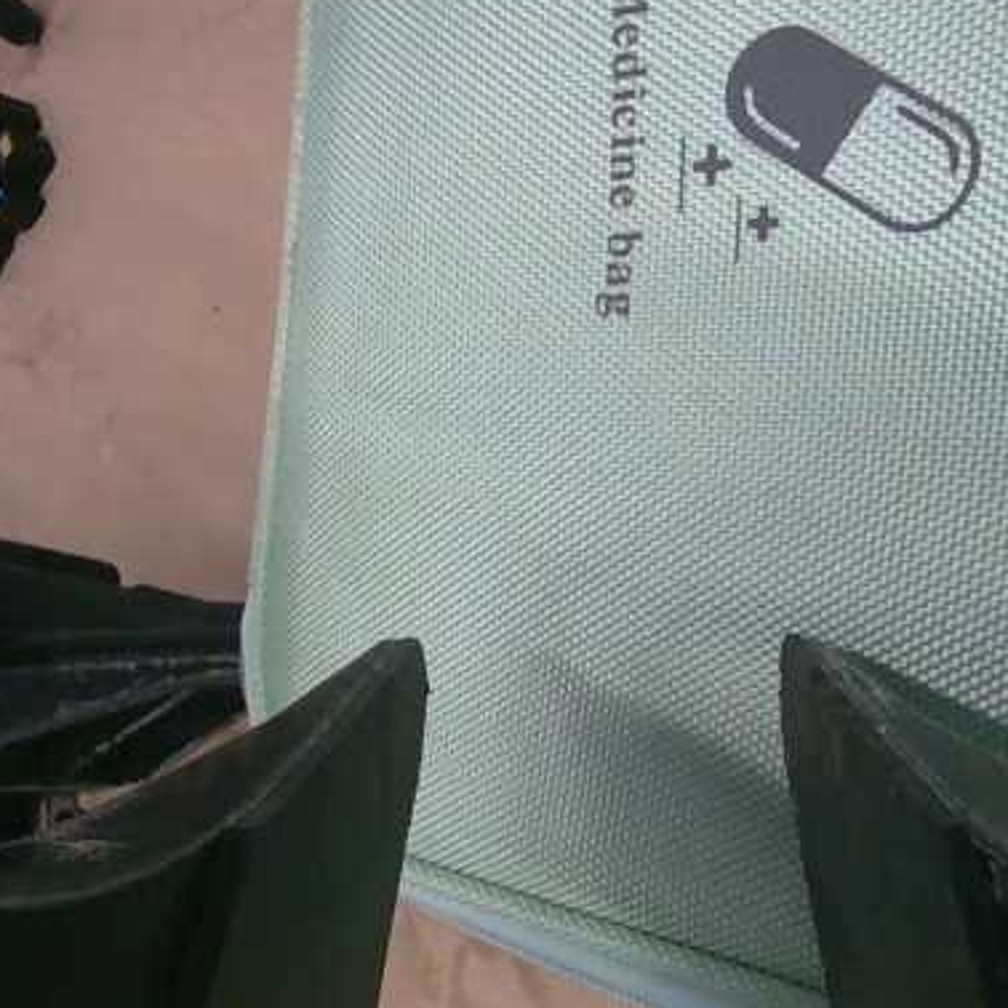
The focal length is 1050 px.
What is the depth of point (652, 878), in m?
0.164
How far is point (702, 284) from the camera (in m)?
0.159
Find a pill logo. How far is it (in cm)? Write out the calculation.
Position in the image: (881, 145)
Edges: (819, 185), (884, 72)
Size in pixels = sqrt((884 - 819)**2 + (185 - 72)**2) = 130 px
Physical size ~ 1.7 cm
Depth = focal length * physical size / size in pixels = 1050 * 1.7 / 130 = 13.7 cm
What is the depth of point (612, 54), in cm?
16.5
